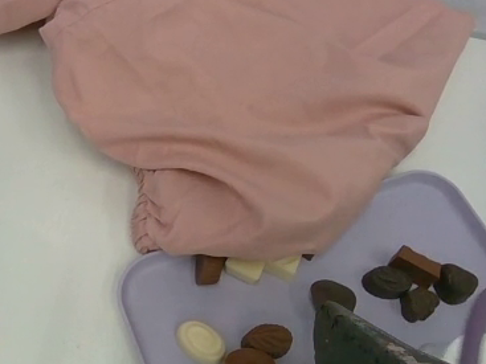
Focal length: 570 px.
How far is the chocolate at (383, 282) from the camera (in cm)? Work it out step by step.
True size ≈ 3.7 cm
Opposite edges: (362, 282), (412, 282)
Size in pixels = 412 - 362 = 50 px
Distance from the camera = focal length · true size / size in pixels = 570 · 3.7 / 50 = 42.2 cm
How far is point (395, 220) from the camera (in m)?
0.47
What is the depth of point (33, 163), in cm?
47.5
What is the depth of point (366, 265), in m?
0.45
